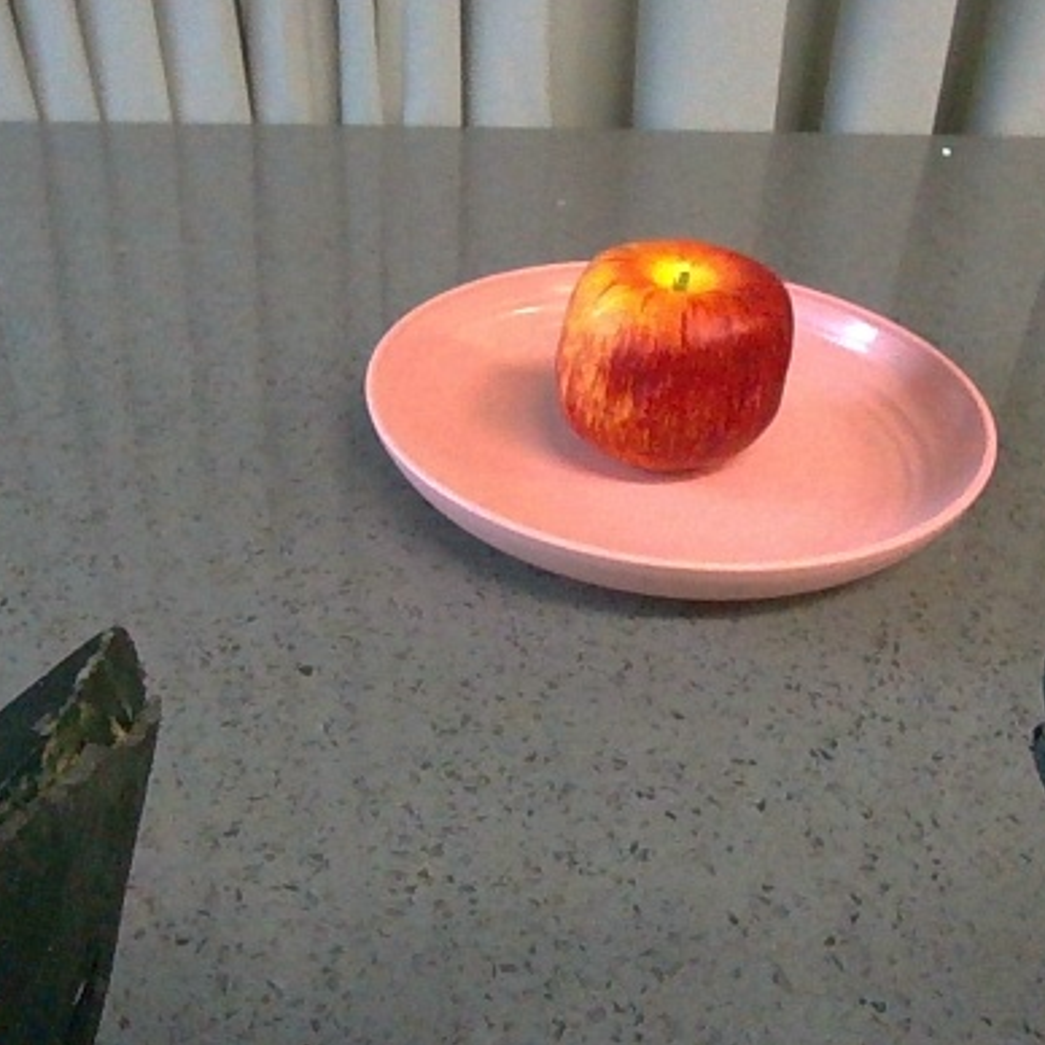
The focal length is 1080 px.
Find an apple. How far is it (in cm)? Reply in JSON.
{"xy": [674, 354], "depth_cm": 29.9}
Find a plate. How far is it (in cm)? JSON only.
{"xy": [884, 483], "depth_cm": 33.0}
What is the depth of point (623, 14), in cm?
72.1
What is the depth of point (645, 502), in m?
0.325
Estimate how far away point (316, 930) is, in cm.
20.5
